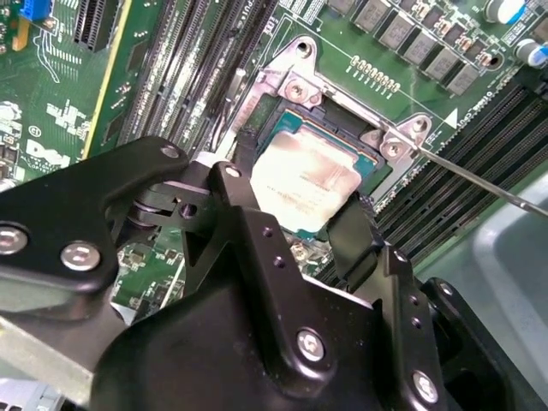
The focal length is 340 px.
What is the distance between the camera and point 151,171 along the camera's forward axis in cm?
9.3

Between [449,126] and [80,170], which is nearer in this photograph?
[80,170]

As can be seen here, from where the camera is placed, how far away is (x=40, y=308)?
0.188 ft

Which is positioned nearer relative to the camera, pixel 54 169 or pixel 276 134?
pixel 276 134

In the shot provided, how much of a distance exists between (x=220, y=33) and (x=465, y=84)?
8.9 cm

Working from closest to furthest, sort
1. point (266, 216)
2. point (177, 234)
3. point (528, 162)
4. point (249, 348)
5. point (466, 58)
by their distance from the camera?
point (249, 348)
point (266, 216)
point (466, 58)
point (528, 162)
point (177, 234)

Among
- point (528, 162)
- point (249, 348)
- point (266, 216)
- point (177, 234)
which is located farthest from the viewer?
point (177, 234)

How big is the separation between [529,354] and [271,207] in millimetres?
115

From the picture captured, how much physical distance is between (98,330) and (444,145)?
0.141m

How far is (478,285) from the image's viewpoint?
0.156 meters

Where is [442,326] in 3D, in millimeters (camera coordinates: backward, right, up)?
(-103, 52, -38)

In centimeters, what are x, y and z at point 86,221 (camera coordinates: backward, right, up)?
(-6.9, -3.8, -0.4)

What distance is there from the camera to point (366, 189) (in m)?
0.156

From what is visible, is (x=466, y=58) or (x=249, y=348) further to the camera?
(x=466, y=58)

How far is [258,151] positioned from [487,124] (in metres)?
0.092

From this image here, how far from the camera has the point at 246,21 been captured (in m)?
0.117

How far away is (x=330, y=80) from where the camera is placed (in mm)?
129

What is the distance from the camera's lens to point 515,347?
0.429ft

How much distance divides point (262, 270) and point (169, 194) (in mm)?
45

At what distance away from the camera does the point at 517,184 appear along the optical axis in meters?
0.151

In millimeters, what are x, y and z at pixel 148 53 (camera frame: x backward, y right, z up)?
(-122, -45, 55)

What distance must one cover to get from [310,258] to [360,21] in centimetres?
11.2

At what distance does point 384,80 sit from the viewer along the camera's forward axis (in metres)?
0.128
